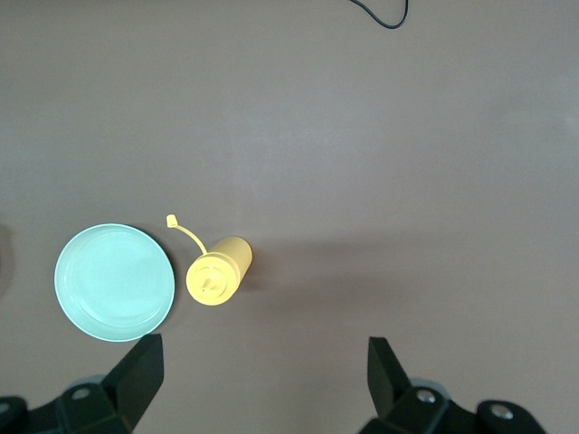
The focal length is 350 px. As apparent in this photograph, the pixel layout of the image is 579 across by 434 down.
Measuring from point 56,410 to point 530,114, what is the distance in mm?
677

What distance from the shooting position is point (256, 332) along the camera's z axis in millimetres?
598

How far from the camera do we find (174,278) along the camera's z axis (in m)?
0.59

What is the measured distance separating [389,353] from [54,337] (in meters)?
0.67

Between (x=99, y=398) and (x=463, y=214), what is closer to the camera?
(x=99, y=398)

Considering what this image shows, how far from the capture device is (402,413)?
0.10 metres

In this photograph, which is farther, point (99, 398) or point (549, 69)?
point (549, 69)

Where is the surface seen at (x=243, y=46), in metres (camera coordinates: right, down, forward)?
(-0.076, -0.274, 0.554)

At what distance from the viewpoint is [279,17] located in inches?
21.59

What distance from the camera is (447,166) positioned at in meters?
0.56

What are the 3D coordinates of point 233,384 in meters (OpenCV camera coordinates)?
(-0.101, 0.290, 0.608)

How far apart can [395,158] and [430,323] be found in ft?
0.93

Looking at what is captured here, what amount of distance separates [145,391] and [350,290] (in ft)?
1.58

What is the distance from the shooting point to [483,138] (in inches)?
22.04

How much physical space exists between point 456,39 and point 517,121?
0.16 meters

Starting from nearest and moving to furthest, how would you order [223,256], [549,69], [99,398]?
1. [99,398]
2. [223,256]
3. [549,69]

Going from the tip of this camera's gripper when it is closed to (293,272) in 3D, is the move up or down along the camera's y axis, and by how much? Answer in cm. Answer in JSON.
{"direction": "down", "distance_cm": 3.1}

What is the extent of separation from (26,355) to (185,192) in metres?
0.41

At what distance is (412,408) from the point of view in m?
0.10

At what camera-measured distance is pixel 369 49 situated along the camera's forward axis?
0.55 metres

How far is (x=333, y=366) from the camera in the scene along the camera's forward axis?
60.1cm

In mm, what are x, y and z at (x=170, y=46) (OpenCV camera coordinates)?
(-194, -276, 556)

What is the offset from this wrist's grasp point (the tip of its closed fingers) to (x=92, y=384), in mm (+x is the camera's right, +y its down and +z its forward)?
(-52, -7, -54)

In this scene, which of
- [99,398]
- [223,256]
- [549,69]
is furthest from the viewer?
[549,69]

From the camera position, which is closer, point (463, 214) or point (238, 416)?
point (463, 214)

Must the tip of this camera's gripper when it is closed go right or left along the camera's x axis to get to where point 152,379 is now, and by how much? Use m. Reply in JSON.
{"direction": "left", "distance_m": 0.045}

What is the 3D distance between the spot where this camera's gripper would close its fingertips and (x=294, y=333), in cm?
45.4
